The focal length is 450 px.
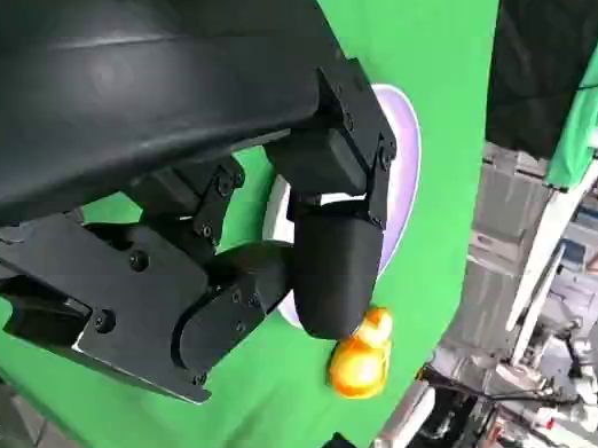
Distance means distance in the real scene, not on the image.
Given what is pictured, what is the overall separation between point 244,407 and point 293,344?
0.068 m

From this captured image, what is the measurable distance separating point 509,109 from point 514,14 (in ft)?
0.723

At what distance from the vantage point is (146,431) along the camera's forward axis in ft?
0.950

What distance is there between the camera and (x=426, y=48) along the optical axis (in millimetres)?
405

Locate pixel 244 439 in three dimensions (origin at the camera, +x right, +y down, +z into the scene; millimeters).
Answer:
(-48, 193, 398)

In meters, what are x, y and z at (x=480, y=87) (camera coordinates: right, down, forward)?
(0.225, -0.170, 0.550)

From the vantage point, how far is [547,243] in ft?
4.767

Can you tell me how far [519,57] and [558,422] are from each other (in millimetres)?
2018

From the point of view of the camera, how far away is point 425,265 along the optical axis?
62.9cm

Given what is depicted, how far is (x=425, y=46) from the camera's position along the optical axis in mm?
401

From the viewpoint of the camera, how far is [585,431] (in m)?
2.107

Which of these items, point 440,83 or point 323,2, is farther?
point 440,83

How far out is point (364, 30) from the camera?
32.3 centimetres

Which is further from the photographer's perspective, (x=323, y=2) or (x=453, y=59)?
(x=453, y=59)

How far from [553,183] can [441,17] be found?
0.838 meters

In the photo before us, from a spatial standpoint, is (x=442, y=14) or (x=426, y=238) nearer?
(x=442, y=14)

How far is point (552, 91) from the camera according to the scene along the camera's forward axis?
0.946m

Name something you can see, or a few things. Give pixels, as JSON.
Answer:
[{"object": "pale lilac plate", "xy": [404, 154]}]
